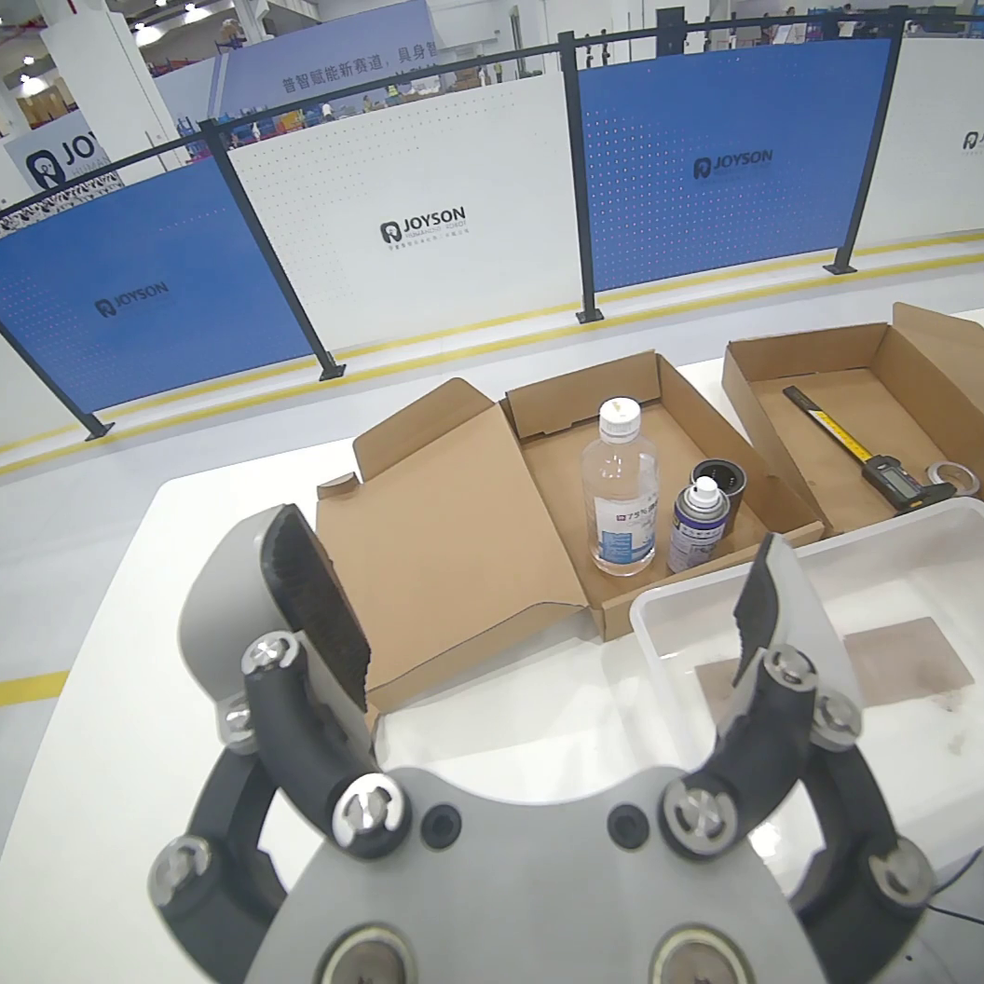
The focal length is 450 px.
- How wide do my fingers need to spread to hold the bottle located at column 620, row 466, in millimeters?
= 61
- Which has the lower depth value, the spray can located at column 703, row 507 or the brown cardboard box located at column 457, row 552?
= spray can
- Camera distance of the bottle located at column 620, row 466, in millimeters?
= 349
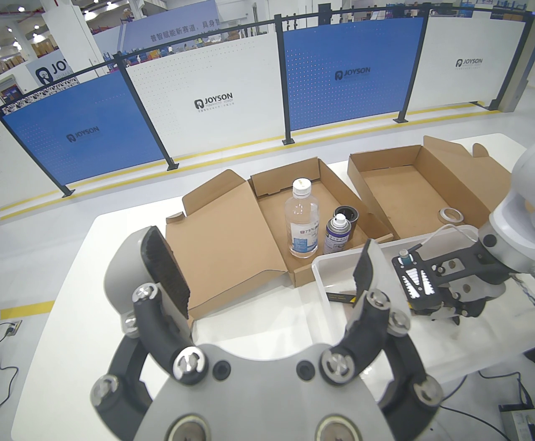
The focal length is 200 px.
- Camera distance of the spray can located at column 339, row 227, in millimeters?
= 363
